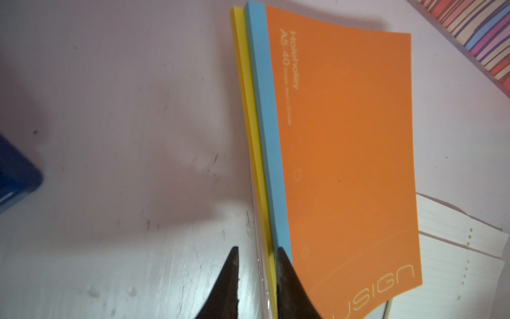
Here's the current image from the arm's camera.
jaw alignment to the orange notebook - Right 4.8 cm, then up 8.0 cm.
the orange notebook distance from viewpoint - 11.3 cm.
